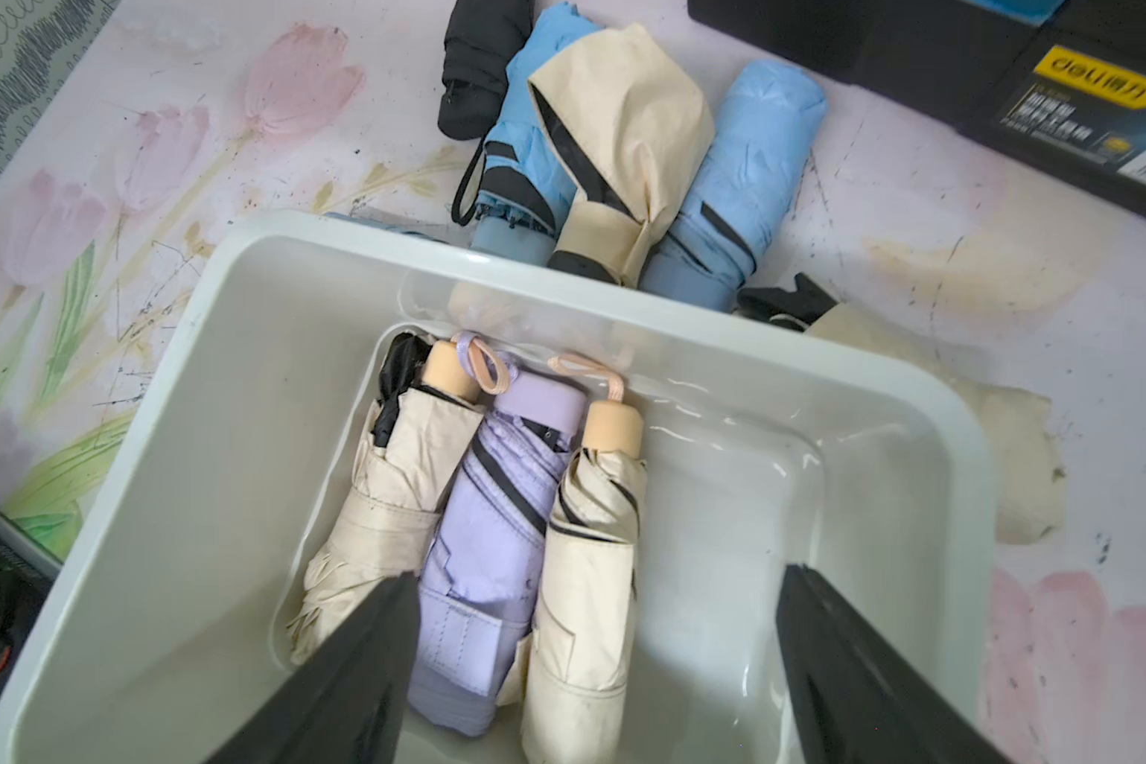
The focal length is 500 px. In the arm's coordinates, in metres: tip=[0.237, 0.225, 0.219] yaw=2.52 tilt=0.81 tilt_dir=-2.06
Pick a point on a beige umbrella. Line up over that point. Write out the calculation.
Beige umbrella: at (585, 573)
Spot straight below the gripper: (640, 544)
Offset right in the picture ~ -0.024 m
Offset up in the picture ~ -0.011 m
Picture right, in the arm's axes = (cos(yaw), sin(yaw)) = (cos(2.52), sin(2.52)) = (-0.813, 0.582)
Picture up, in the arm's axes = (-sin(yaw), cos(yaw)) = (-0.582, -0.813)
Move = offset right * picture right + offset up * picture up = -0.024 * (-0.813, 0.582) + (-0.011) * (-0.582, -0.813) = (0.026, -0.005) m
Goal = tip + move = (0.237, 0.225) + (0.026, -0.005) = (0.263, 0.220) m
Distance to move = sqrt(0.026**2 + (-0.005)**2) = 0.026 m
Lined up before the move (within 0.02 m)? 0.026 >= 0.02, so no
